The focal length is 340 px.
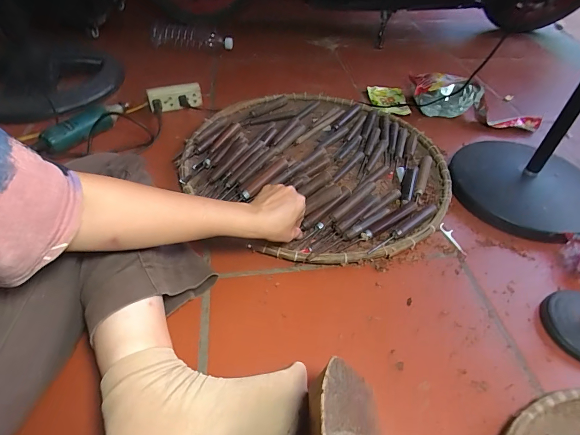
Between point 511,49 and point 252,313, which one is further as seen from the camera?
point 511,49

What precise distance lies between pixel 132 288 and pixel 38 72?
30.71 inches

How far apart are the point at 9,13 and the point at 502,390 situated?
1.200 m

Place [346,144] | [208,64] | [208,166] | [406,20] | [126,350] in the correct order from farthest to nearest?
[406,20] → [208,64] → [346,144] → [208,166] → [126,350]

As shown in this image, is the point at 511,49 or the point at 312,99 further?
the point at 511,49

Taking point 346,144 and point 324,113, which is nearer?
point 346,144

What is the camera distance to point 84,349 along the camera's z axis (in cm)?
41.9

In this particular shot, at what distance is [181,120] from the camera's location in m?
0.888

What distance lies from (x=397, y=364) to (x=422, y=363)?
34mm

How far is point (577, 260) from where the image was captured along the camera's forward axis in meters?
0.548

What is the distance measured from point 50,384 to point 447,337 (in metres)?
0.498

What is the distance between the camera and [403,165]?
740 millimetres

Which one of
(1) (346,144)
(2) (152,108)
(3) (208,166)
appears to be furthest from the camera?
(2) (152,108)

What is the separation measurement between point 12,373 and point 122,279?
13.1 cm

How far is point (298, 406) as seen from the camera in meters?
0.374

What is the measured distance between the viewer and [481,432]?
38.8cm

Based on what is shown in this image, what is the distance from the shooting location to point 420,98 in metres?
0.904

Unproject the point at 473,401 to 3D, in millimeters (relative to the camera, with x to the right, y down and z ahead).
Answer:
(222, 222, 411)

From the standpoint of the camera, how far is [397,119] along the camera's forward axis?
33.01 inches

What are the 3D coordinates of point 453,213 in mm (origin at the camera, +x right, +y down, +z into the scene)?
(304, -7, 633)

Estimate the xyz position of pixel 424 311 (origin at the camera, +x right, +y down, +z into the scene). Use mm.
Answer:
(194, 136, 492)

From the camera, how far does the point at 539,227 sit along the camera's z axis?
584 millimetres

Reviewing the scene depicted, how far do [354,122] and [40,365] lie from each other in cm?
74.7
